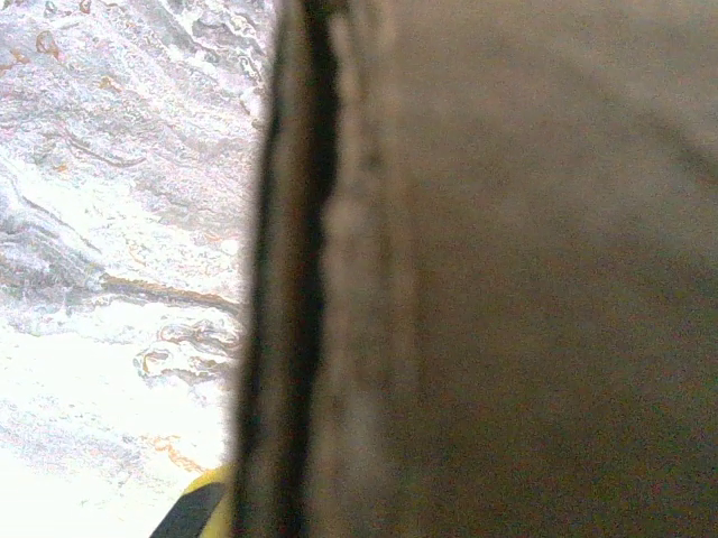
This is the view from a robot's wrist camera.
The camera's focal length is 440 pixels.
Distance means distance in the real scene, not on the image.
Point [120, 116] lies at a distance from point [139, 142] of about 0.8 inches.
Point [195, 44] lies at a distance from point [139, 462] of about 11.6 inches.
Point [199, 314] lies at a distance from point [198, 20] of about 7.5 inches.
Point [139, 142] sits 11.2 inches from the camera.
